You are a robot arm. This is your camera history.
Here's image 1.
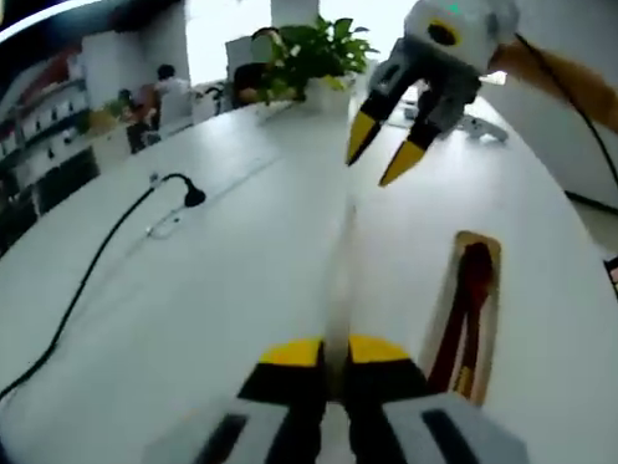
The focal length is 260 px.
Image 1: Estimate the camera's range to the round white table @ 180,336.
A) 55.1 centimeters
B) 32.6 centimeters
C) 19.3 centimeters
C) 19.3 centimeters
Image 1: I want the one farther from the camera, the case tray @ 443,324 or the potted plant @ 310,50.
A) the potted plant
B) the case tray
A) the potted plant
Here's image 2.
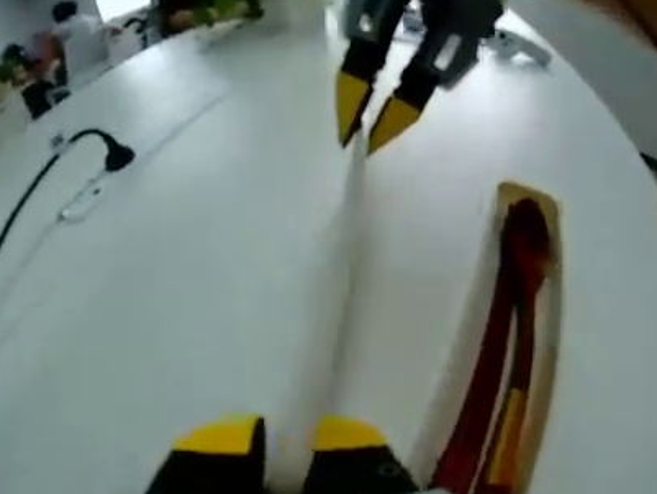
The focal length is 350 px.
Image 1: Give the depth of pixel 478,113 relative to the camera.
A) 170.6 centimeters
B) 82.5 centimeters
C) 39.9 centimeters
B) 82.5 centimeters
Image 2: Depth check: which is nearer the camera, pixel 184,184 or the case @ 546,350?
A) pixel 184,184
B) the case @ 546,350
B) the case @ 546,350
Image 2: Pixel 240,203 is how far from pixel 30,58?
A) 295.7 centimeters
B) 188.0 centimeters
A) 295.7 centimeters
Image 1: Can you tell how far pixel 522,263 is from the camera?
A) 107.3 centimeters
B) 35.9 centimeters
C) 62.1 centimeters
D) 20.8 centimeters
D) 20.8 centimeters
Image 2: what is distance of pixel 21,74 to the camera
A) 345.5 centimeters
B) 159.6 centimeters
B) 159.6 centimeters
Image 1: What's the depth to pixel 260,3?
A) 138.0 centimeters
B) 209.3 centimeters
B) 209.3 centimeters
